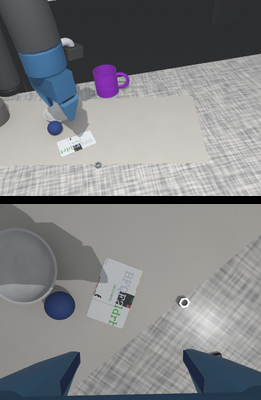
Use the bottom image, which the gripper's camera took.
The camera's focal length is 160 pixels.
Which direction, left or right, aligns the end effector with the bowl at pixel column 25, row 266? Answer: Left, as far as I can tell.
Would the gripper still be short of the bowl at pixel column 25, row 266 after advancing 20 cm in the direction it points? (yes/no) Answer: no
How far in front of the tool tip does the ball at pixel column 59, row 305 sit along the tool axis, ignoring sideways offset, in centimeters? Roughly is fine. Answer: Estimated 9 cm.
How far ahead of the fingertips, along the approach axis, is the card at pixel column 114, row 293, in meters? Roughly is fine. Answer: It's 0.13 m.
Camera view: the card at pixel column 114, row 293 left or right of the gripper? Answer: Left, no doubt.
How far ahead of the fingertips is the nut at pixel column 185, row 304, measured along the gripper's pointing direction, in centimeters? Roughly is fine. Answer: I'd say 12 cm.
